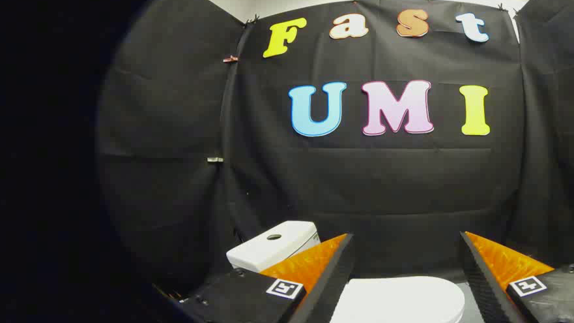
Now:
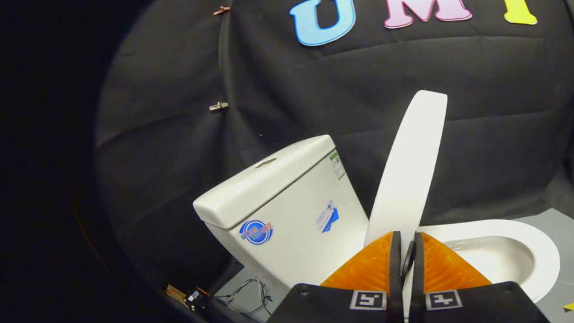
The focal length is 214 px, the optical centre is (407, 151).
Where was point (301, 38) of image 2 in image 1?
[295, 124]
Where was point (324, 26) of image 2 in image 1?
[315, 119]
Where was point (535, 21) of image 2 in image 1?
[487, 131]
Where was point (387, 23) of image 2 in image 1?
[365, 130]
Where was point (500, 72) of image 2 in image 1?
[448, 178]
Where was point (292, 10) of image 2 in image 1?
[291, 92]
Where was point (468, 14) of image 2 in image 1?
[431, 127]
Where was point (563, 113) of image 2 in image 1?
[501, 208]
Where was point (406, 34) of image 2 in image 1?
[378, 142]
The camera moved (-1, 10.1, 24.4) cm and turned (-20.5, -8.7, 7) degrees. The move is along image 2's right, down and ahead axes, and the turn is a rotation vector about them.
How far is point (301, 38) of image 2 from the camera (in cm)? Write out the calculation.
In image 1: (295, 124)
Lens distortion: too large to triangulate
Depth by eye ~ 68.4 cm
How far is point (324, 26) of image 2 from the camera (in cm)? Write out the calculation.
In image 1: (315, 119)
Lens distortion: too large to triangulate
Depth by eye ~ 67.4 cm
